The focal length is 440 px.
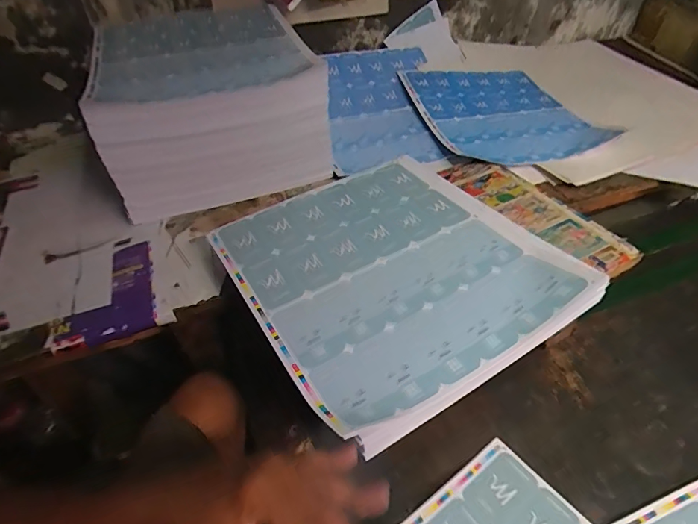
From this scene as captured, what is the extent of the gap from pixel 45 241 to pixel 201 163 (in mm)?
305

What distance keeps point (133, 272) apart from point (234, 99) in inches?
12.33

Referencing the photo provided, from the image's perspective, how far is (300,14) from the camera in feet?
3.121

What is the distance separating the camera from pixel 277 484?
1.029 feet

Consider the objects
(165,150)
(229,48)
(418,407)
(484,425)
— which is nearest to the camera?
(418,407)

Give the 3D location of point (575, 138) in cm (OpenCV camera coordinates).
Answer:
(45.3, -24.7, 88.4)

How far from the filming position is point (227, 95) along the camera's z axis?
69.0 centimetres

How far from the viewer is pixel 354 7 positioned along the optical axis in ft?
3.256

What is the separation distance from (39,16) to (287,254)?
0.833 m

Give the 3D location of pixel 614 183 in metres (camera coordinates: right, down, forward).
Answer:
(0.477, -0.140, 0.794)

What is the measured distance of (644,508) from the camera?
1.690 feet

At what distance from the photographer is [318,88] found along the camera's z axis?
0.716 metres

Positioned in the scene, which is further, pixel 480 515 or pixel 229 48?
pixel 229 48

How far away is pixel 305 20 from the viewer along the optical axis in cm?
97.1

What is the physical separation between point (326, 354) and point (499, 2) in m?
1.073

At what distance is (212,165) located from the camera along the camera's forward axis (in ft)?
2.475

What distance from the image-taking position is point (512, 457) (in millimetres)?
559

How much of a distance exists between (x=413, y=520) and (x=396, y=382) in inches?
6.24

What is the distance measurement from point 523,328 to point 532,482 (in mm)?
203

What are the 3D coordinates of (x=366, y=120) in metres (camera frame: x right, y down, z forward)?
(0.038, -0.304, 0.951)

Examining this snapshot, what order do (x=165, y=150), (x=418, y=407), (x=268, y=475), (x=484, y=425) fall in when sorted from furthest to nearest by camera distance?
1. (x=165, y=150)
2. (x=484, y=425)
3. (x=418, y=407)
4. (x=268, y=475)

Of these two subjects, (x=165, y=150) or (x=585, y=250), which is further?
(x=165, y=150)

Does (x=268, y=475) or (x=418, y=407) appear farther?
(x=418, y=407)
